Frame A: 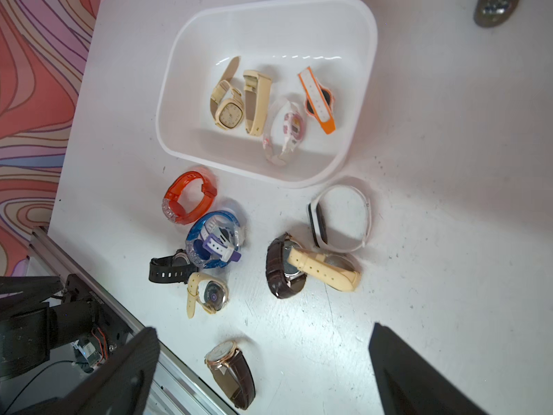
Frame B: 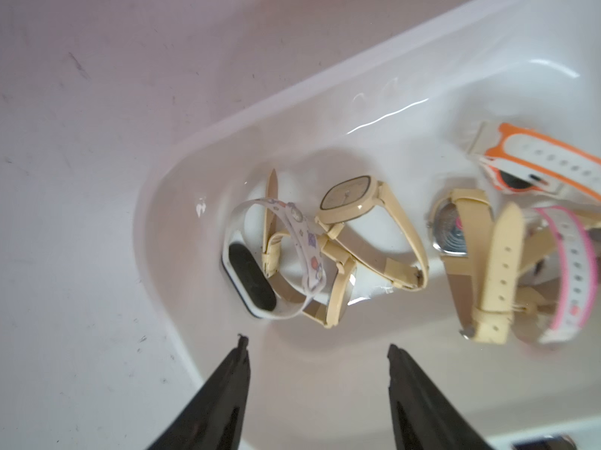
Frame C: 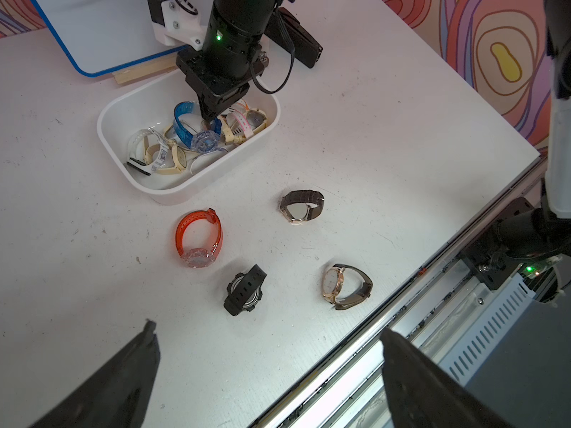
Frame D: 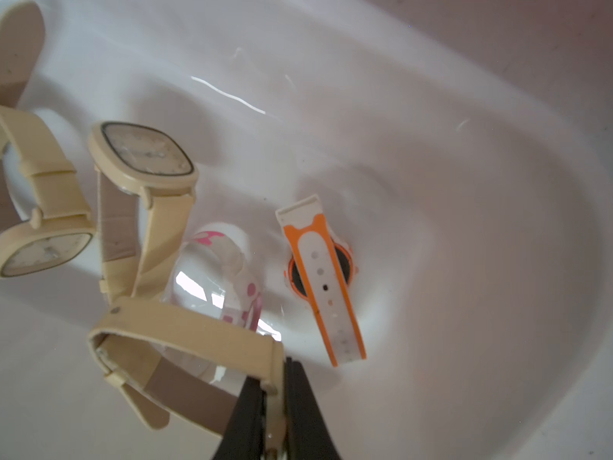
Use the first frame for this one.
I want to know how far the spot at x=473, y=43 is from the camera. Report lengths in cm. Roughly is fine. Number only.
22

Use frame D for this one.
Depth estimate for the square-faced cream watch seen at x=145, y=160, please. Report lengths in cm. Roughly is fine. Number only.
8

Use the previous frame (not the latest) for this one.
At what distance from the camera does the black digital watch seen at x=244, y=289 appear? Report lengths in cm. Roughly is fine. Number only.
27

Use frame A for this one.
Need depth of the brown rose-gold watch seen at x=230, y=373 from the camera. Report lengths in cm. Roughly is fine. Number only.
27

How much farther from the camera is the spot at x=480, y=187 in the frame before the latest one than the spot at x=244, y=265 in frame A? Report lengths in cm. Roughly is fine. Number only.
18

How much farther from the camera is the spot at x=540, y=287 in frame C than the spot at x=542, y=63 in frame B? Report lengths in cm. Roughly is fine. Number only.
31

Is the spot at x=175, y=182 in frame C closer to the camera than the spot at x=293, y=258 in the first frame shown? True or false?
False

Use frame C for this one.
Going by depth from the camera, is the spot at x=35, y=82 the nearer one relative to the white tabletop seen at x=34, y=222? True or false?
False

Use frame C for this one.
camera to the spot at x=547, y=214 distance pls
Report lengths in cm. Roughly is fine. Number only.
35

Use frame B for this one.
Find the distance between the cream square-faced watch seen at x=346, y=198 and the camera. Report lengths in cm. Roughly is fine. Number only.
13

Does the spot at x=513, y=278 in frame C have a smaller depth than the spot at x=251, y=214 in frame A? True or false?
False

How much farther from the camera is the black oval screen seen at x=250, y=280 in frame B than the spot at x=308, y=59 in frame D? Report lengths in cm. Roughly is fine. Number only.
6

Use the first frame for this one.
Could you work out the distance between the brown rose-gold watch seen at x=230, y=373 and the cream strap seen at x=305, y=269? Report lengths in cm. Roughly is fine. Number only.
16

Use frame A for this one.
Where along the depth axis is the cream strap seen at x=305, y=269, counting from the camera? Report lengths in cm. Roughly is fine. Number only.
22

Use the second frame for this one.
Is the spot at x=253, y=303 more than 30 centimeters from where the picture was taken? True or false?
False

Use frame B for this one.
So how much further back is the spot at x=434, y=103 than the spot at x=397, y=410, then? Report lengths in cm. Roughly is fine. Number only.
5

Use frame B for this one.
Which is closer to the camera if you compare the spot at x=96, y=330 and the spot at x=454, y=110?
spot at x=454, y=110

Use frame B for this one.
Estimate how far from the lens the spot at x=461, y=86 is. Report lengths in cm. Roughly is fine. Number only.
13

